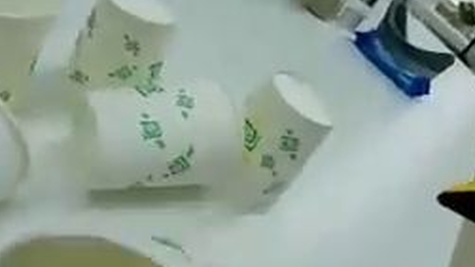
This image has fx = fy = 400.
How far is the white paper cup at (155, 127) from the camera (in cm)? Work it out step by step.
Real size ~ 5.7 cm
Opposite edges: (153, 85), (158, 186)
Size in the image = sqrt((158 - 153)**2 + (186 - 85)**2) = 101 px
Depth = focal length * real size / size in the image = 400 * 5.7 / 101 = 22.6 cm
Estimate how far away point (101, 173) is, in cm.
20.7
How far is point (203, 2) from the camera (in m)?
0.52
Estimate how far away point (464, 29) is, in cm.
366.9
